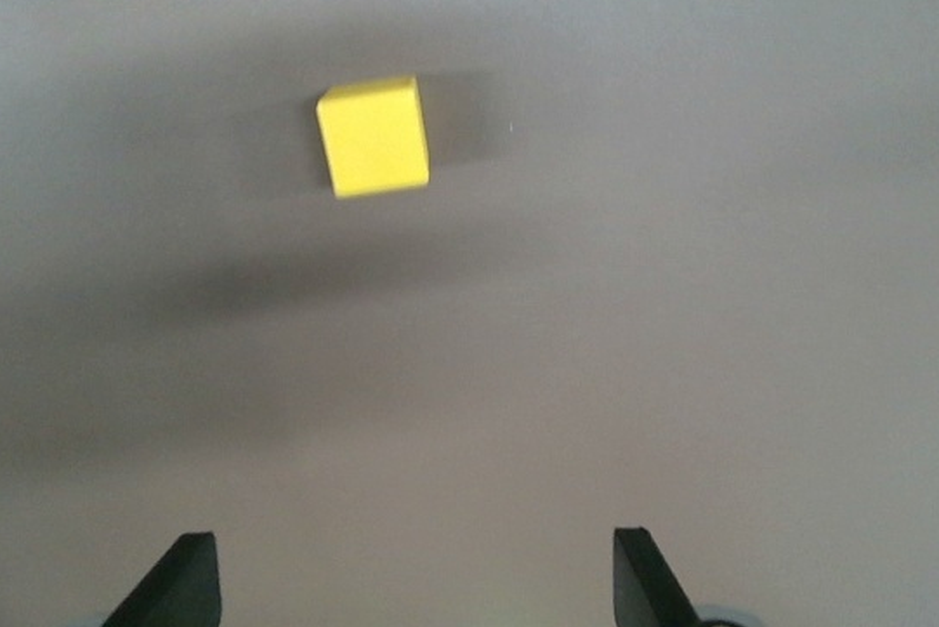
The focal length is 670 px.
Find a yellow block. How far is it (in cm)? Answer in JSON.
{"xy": [374, 129], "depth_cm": 35.0}
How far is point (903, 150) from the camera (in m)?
0.41
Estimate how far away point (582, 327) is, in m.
0.45
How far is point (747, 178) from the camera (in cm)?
41.0
